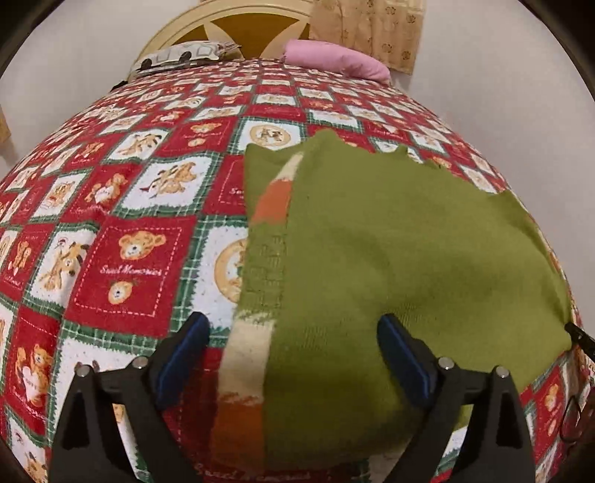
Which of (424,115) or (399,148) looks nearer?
(399,148)

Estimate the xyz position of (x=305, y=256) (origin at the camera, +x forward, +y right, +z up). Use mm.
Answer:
(113, 7, -2)

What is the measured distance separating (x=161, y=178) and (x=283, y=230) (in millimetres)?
148

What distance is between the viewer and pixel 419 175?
0.715ft

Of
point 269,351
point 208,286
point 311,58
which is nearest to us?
point 269,351

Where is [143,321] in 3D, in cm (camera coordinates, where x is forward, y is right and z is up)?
(10.3, -8.1, -3.8)

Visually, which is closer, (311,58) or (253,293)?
(253,293)

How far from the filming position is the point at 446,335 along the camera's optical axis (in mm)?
99

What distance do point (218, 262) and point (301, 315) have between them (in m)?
0.066

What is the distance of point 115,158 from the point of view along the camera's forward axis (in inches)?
8.21

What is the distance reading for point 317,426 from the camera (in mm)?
71

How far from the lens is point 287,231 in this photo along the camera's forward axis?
12.2 cm

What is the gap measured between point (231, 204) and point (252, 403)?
0.137 m

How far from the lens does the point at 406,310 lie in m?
0.106

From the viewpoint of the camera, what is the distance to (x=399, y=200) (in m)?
0.167

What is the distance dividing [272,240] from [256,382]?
0.071 m

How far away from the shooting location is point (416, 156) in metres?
0.286

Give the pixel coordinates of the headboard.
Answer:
(238, 26)
